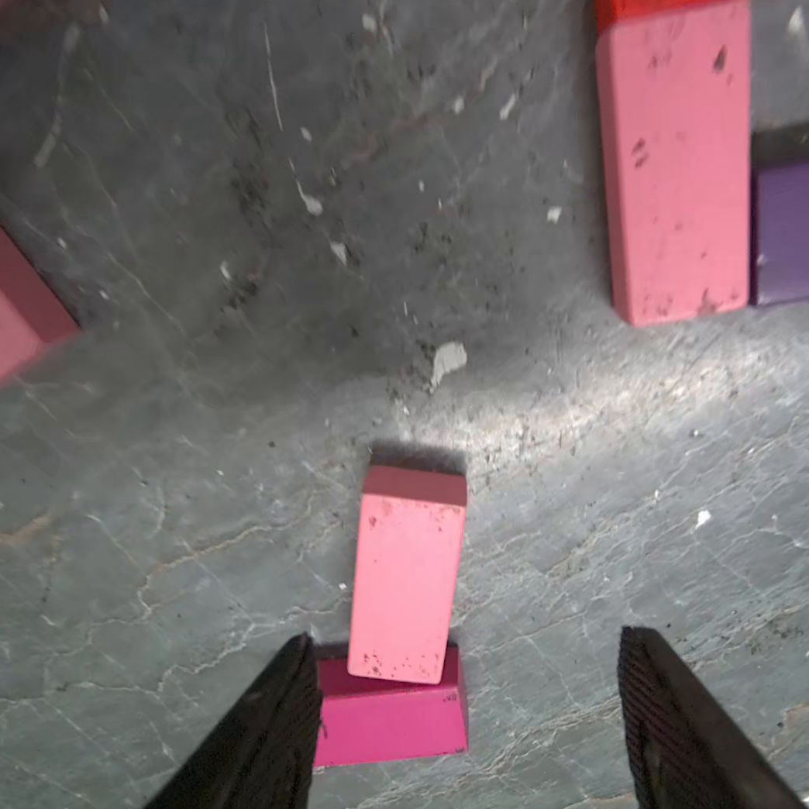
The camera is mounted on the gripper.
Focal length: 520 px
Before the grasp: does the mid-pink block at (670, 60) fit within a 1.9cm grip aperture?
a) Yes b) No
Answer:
b)
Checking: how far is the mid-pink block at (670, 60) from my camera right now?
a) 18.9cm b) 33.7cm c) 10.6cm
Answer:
c)
